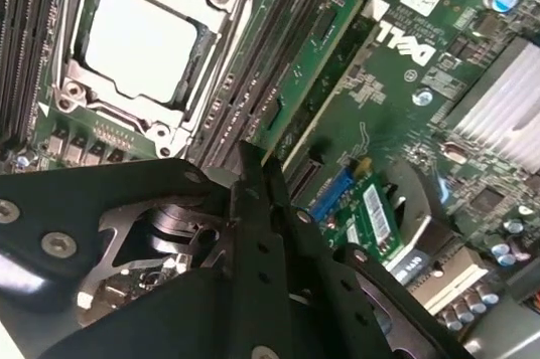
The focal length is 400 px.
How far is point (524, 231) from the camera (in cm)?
20.3
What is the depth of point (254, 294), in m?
0.080
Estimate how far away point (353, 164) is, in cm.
19.7
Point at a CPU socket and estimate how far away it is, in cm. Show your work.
Location: (156, 34)
Opposite edges: (77, 4), (227, 64)
Span in pixels = √((227 - 77)² + (64 - 4)²) = 162 px
Actual span ≈ 6.9 cm
Depth = focal length · actual span / span in pixels = 400 · 6.9 / 162 = 17.0 cm
